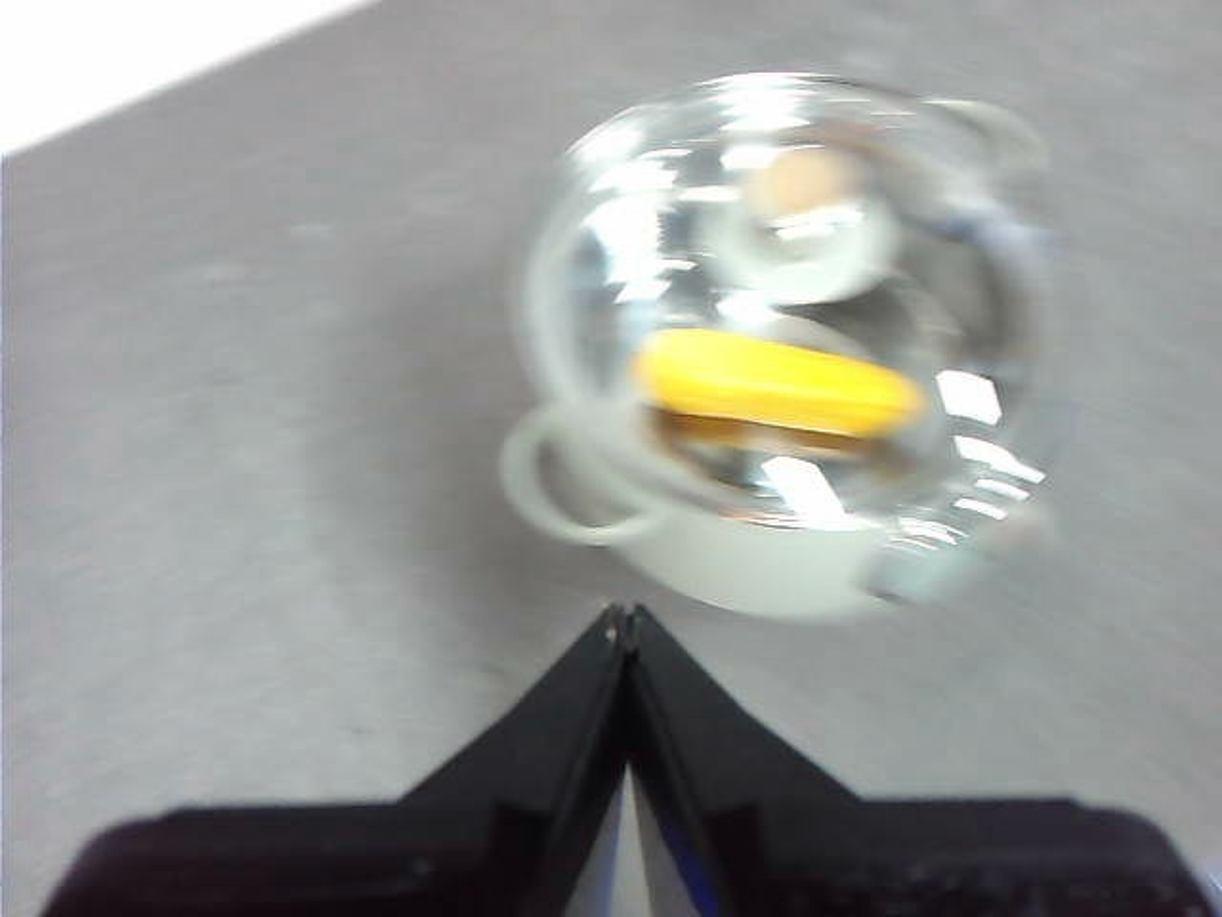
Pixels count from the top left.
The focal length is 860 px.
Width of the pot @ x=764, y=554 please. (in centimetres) 22.1 cm
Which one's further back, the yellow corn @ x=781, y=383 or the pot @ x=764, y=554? the yellow corn
